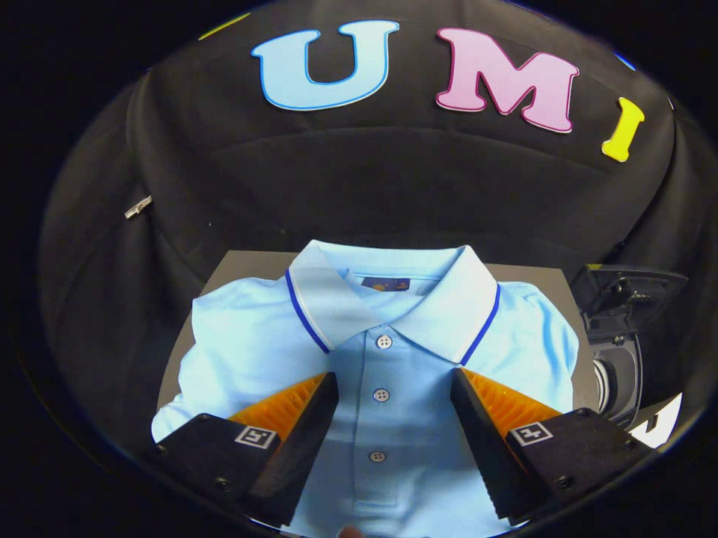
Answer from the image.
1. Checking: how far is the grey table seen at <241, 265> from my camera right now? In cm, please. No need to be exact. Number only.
25
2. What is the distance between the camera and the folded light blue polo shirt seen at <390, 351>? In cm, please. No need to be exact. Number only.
14
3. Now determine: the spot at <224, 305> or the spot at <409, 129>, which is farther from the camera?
spot at <409, 129>
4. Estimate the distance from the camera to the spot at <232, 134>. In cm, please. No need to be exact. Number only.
49
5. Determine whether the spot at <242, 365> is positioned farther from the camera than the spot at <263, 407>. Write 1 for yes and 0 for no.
1
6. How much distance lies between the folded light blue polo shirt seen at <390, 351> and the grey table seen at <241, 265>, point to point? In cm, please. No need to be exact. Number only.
19
